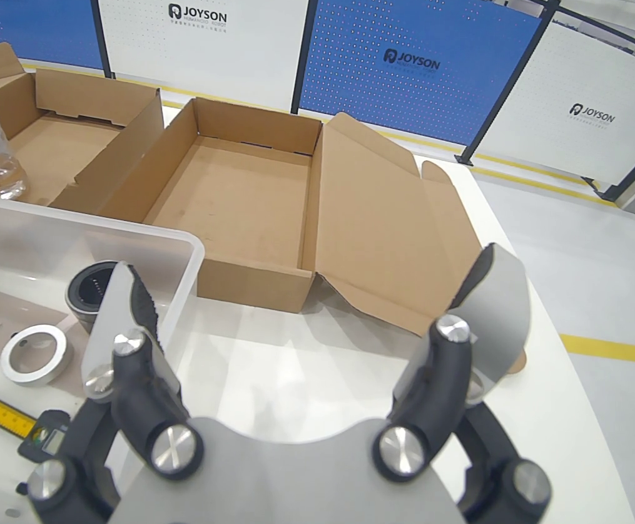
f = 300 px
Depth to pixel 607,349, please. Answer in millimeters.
around 1445 millimeters
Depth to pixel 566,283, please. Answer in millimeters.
around 1698 millimeters
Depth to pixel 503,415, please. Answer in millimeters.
around 299 millimeters
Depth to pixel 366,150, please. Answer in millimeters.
around 487 millimeters
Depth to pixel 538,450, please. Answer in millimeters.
around 284 millimeters
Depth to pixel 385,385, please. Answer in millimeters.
around 292 millimeters
